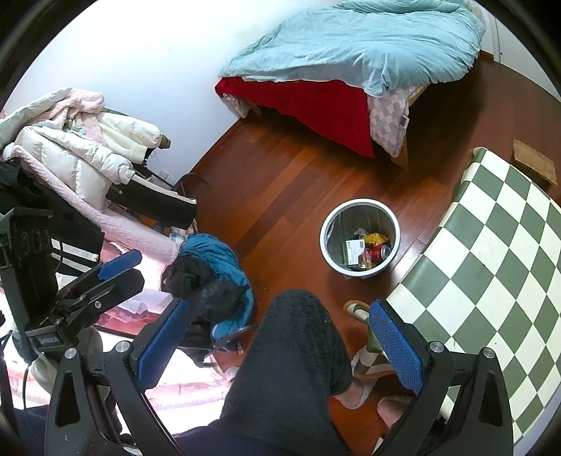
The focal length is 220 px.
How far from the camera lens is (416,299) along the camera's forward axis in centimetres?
33.8

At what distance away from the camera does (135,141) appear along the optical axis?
920 mm

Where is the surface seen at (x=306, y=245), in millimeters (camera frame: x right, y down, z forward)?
(132, 35, 1017)

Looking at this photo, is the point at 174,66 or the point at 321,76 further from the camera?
the point at 174,66

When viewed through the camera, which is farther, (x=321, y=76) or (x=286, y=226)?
(x=286, y=226)

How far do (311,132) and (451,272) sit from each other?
1.27 m

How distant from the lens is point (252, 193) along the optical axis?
135.5 cm

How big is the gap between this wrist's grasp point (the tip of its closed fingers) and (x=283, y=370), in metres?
0.32

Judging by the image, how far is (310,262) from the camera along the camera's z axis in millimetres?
975

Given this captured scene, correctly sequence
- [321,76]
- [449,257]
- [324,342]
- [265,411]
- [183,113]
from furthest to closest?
[183,113] > [321,76] > [324,342] > [449,257] > [265,411]

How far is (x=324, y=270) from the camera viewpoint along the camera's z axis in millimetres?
925

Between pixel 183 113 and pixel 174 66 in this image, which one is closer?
pixel 174 66

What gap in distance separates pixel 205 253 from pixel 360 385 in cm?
87.9

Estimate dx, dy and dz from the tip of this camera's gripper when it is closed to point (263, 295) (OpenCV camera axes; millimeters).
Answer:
(-75, 244, 892)

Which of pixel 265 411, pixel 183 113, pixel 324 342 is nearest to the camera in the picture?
pixel 265 411

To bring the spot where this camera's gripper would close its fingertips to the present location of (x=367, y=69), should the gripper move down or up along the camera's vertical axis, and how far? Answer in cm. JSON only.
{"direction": "up", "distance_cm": 57.5}

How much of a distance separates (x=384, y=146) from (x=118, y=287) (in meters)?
0.94

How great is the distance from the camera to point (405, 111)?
22.09 inches

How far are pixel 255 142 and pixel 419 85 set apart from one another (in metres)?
1.30

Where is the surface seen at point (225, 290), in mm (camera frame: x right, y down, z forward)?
(-215, 213, 833)

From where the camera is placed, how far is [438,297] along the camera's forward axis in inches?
12.39

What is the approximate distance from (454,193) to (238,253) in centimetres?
107.1

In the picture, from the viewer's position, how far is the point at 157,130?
96.9 cm

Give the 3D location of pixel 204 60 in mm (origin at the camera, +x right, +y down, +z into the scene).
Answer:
(-615, -1468, 1261)

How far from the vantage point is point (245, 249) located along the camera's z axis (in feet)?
3.91

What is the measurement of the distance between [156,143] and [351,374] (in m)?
1.39

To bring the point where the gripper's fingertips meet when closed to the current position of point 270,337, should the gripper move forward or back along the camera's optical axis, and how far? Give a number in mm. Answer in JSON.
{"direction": "forward", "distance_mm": 286}
